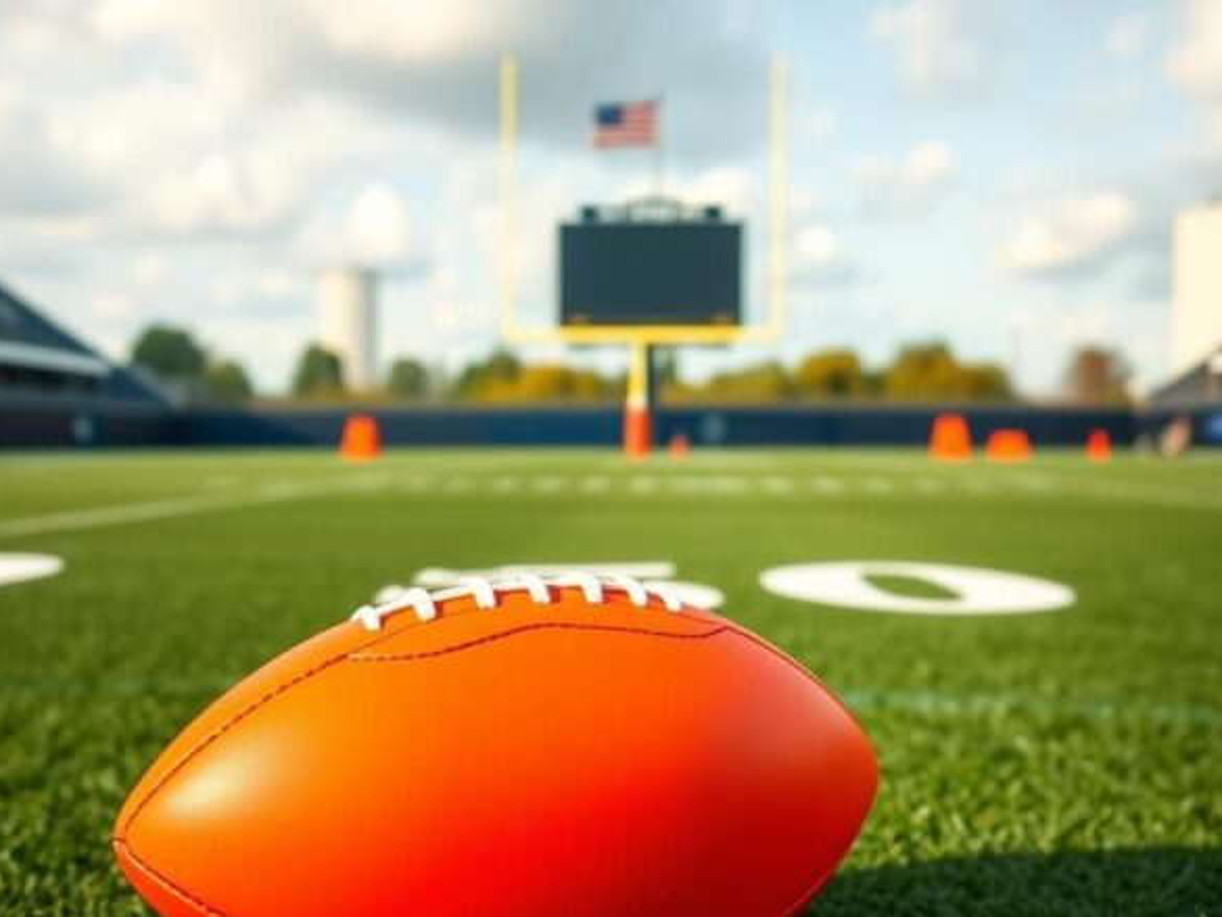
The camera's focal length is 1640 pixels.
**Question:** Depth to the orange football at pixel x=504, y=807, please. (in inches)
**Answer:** 23.0

